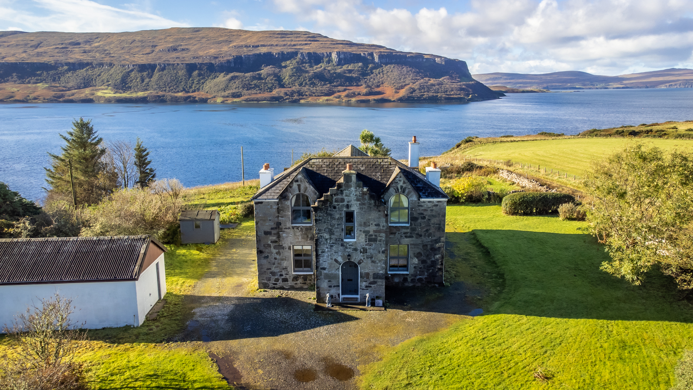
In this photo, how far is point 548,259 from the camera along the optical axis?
80.4 ft

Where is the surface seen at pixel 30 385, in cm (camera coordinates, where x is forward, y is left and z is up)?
(1120, 903, -544)

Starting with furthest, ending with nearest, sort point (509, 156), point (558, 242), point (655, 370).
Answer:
point (509, 156)
point (558, 242)
point (655, 370)

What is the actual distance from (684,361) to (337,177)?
1595 centimetres

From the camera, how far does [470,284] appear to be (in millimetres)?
22344

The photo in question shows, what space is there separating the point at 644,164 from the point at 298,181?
17.1 metres

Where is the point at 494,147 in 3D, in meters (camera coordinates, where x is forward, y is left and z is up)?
(76.56, -28.97, 9.18)

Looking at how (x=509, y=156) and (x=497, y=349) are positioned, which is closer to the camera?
(x=497, y=349)

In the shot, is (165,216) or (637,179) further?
(165,216)

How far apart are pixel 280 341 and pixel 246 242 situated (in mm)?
13947

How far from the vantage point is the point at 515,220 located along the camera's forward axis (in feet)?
108

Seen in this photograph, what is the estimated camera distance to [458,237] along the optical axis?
99.1 feet

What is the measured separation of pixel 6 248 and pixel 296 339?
46.3 feet

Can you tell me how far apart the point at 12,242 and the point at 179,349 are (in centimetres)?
999

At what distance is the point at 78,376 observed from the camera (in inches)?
542

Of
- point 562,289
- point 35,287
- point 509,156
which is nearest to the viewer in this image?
point 35,287

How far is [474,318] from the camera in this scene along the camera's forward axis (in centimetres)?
1862

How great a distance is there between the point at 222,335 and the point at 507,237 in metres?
20.9

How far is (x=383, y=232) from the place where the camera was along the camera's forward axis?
1866 centimetres

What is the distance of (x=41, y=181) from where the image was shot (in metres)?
63.0

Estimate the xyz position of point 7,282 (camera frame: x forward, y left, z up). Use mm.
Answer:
(16766, 14510, -3750)

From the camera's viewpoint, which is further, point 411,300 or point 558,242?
point 558,242

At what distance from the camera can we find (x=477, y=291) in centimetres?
2150
